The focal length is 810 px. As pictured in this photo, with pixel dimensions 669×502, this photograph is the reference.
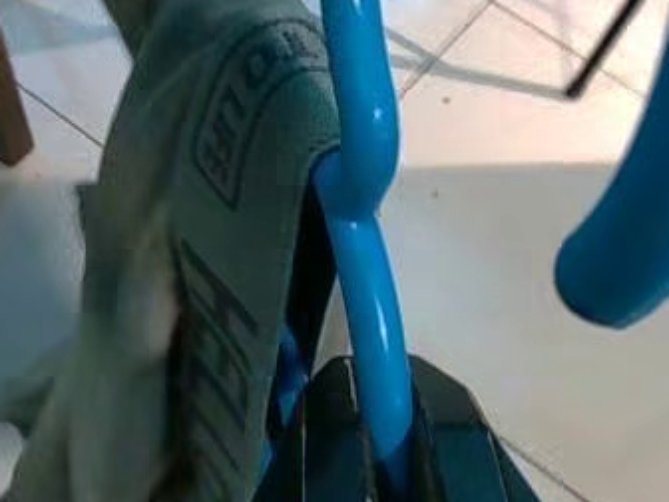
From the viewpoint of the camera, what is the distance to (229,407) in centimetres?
16.1

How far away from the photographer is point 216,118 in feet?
0.483

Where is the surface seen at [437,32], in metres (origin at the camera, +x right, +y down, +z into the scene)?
(0.138, -0.299, 1.103)

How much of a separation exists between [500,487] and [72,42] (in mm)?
988

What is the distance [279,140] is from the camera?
0.127 meters

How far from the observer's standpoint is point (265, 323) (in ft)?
0.463

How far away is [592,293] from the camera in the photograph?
0.223ft

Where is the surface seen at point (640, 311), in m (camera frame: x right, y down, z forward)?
(0.026, 0.005, 0.069)

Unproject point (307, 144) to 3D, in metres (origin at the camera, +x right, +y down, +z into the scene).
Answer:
(-0.004, -0.016, 0.118)

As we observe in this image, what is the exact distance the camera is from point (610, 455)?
0.830 meters

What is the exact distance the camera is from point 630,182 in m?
0.068

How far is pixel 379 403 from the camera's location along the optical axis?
83 mm

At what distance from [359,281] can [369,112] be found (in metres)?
0.019

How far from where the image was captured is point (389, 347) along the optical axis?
8.5 centimetres
